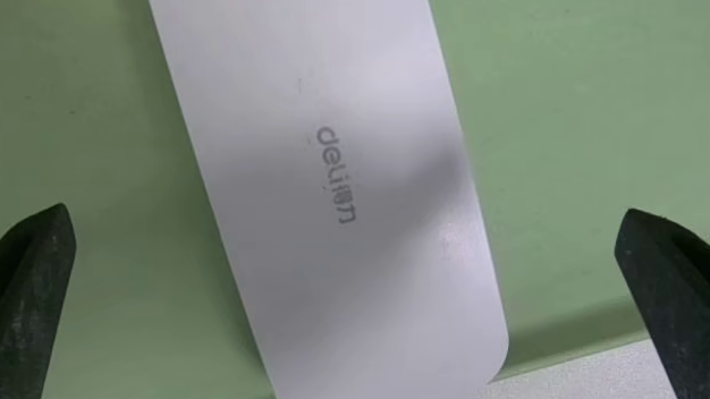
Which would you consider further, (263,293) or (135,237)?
(135,237)

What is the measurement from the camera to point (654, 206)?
0.209 m

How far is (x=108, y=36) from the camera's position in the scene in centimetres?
19.2

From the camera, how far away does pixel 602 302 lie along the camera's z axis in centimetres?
21.1

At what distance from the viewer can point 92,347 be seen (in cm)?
20.2

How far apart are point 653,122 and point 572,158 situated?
0.077 ft

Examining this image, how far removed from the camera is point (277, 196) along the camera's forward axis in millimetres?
168

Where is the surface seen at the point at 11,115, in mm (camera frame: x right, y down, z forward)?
(-93, -23, 193)

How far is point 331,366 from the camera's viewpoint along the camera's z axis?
0.178 meters

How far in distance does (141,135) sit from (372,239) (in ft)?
0.235

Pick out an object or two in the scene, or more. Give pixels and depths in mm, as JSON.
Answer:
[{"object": "white case", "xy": [328, 147], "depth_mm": 168}]

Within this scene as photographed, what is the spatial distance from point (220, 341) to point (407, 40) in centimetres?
9.8

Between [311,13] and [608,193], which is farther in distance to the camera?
[608,193]

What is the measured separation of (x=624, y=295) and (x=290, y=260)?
3.95 inches

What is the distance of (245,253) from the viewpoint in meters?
0.170

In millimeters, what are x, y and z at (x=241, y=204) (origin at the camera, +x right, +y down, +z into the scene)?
(-27, 1, 168)

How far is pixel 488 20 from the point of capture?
0.200 meters
